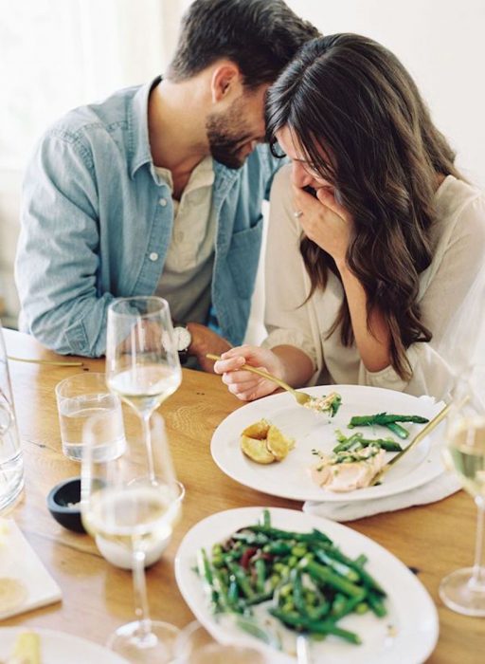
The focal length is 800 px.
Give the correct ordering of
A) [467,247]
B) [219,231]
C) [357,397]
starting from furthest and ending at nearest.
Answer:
[219,231] → [467,247] → [357,397]

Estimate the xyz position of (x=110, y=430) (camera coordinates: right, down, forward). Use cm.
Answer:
(-20, 15, 119)

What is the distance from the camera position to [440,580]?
978 mm

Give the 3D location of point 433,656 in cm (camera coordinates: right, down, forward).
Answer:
(20, 35, 86)

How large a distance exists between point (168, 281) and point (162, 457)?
136 cm

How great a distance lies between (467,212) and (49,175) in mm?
952

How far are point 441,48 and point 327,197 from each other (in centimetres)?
89

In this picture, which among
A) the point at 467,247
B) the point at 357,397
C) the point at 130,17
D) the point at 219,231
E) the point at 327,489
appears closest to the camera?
the point at 327,489

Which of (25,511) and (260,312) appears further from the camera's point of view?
(260,312)

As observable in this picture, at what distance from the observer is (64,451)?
1.30 m

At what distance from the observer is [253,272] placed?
2.32m

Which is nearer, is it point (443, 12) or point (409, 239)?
point (409, 239)

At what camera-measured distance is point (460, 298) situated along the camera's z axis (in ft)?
5.65

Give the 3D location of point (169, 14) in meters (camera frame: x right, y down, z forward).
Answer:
(-0.25, -1.10, 2.79)

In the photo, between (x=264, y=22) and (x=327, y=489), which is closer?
(x=327, y=489)

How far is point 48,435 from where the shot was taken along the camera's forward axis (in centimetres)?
137

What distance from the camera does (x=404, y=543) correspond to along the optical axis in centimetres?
105

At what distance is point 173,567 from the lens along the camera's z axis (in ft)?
3.34

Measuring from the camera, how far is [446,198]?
5.69ft

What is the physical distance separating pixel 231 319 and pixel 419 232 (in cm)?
75

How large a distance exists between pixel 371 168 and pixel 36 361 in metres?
0.79

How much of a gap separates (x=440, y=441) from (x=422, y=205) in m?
0.61

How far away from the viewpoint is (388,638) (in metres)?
0.86
